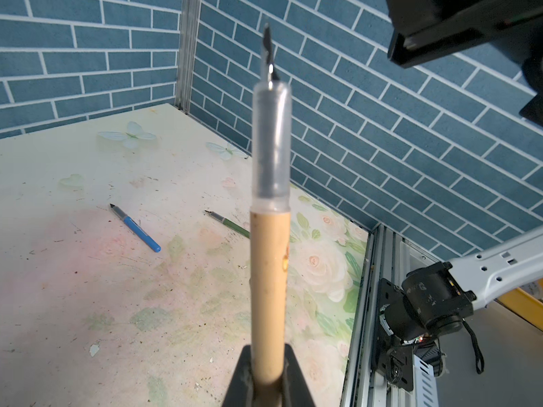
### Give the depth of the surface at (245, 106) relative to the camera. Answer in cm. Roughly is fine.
71 centimeters

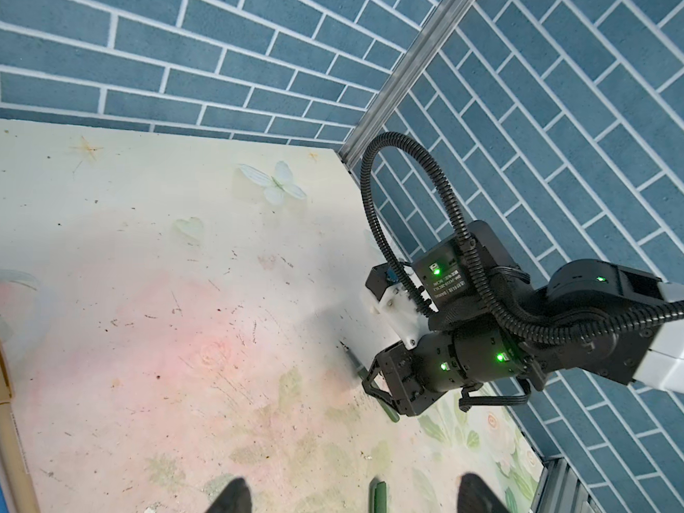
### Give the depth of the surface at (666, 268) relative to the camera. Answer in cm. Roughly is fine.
50 centimeters

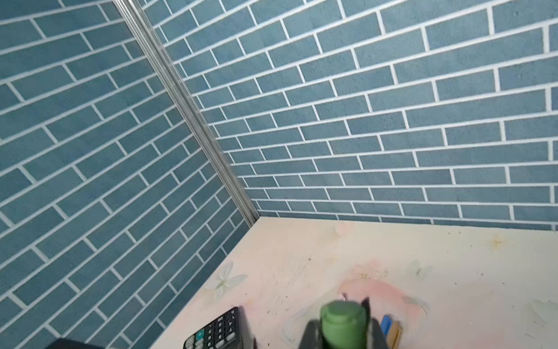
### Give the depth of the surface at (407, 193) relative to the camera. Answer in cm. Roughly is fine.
61 centimeters

